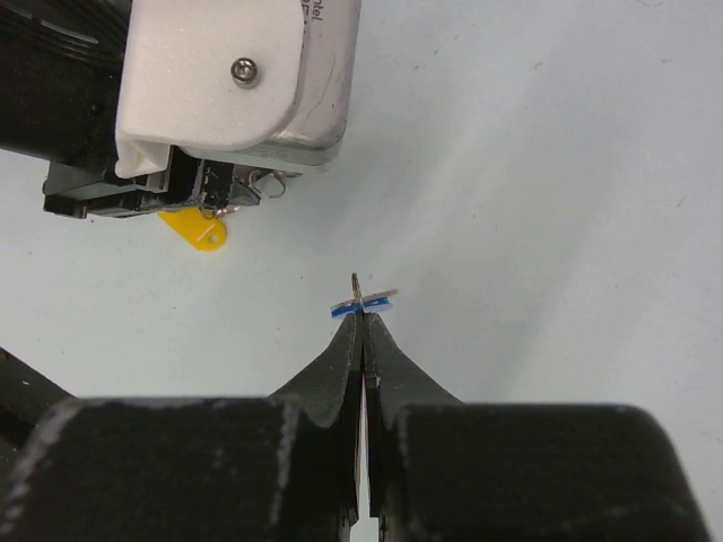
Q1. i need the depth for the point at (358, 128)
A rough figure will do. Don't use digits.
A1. two hundred seventy-three millimetres

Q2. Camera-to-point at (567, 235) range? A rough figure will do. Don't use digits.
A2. two hundred sixty millimetres

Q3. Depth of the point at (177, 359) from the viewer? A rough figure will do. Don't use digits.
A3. two hundred sixty-five millimetres

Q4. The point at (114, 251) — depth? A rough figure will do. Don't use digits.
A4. two hundred seventy-three millimetres

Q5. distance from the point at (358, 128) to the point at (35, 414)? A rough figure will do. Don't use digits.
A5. two hundred seventy millimetres

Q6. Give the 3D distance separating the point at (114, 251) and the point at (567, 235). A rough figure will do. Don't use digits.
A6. two hundred seventy-six millimetres

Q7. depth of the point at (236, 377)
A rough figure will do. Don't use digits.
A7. two hundred sixty-two millimetres

